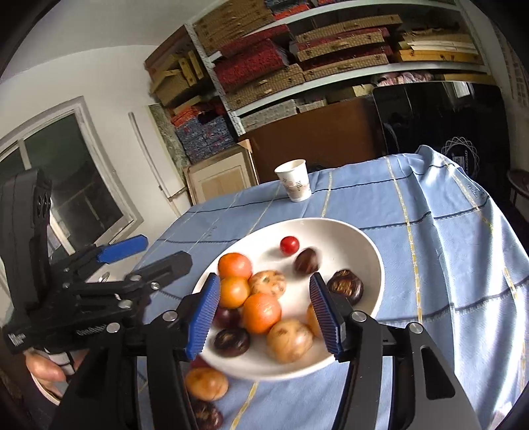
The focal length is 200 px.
<question>Is the paper cup small enough across to fit a 3 cm opening?
(A) No
(B) Yes</question>
<answer>A</answer>
<question>depth check: the red fruit at column 289, row 245 vs the orange fruit at column 261, row 309, which is farther
(A) the orange fruit
(B) the red fruit</question>
<answer>B</answer>
<question>What's the camera depth reading for the paper cup?
(A) 43 cm
(B) 21 cm</question>
<answer>A</answer>
